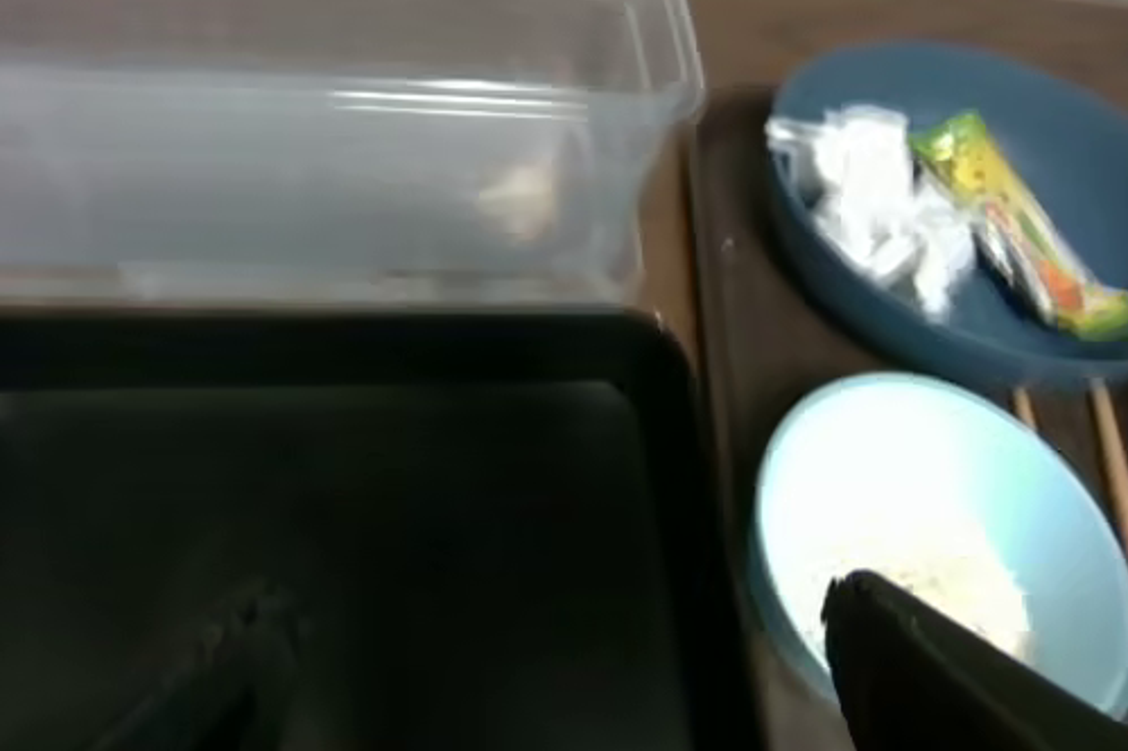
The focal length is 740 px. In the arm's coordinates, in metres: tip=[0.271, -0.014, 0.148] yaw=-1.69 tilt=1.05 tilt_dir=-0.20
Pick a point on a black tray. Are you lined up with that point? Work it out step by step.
Black tray: pixel (432, 467)
Going straight down, the gripper lands at: (481, 743)
Gap right in the picture ≈ -0.023 m
Gap up in the picture ≈ 0.090 m
Picture right, in the arm's axes = (cos(yaw), sin(yaw)) = (cos(-1.69), sin(-1.69)) = (-0.119, -0.993)
Picture up, in the arm's axes = (-sin(yaw), cos(yaw)) = (0.993, -0.119)
Move = gap right × picture right + gap up × picture up = -0.023 × (-0.119, -0.993) + 0.090 × (0.993, -0.119) = (0.092, 0.012) m
Target = tip + move = (0.271, -0.014) + (0.092, 0.012) = (0.363, -0.002) m
Length of the move = √(0.092² + 0.012²) = 0.093 m
Lined up (within 0.02 m)? 0.093 ≥ 0.02, so no
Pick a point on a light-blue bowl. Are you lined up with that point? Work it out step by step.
Light-blue bowl: pixel (896, 442)
Going straight down, the gripper lands at: (481, 743)
Gap right in the picture ≈ 0.144 m
Gap up in the picture ≈ 0.098 m
Picture right, in the arm's axes = (cos(yaw), sin(yaw)) = (cos(-1.69), sin(-1.69)) = (-0.119, -0.993)
Picture up, in the arm's axes = (-sin(yaw), cos(yaw)) = (0.993, -0.119)
Move = gap right × picture right + gap up × picture up = 0.144 × (-0.119, -0.993) + 0.098 × (0.993, -0.119) = (0.080, -0.155) m
Target = tip + move = (0.271, -0.014) + (0.080, -0.155) = (0.351, -0.169) m
Length of the move = √(0.080² + (-0.155)²) = 0.174 m
Lined up (within 0.02 m)? 0.174 ≥ 0.02, so no
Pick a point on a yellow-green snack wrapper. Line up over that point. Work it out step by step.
Yellow-green snack wrapper: pixel (1090, 308)
Going straight down, the gripper lands at: (481, 743)
Gap right in the picture ≈ 0.259 m
Gap up in the picture ≈ 0.173 m
Picture right, in the arm's axes = (cos(yaw), sin(yaw)) = (cos(-1.69), sin(-1.69)) = (-0.119, -0.993)
Picture up, in the arm's axes = (-sin(yaw), cos(yaw)) = (0.993, -0.119)
Move = gap right × picture right + gap up × picture up = 0.259 × (-0.119, -0.993) + 0.173 × (0.993, -0.119) = (0.141, -0.278) m
Target = tip + move = (0.271, -0.014) + (0.141, -0.278) = (0.412, -0.292) m
Length of the move = √(0.141² + (-0.278)²) = 0.312 m
Lined up already (within 0.02 m)? 0.312 ≥ 0.02, so no
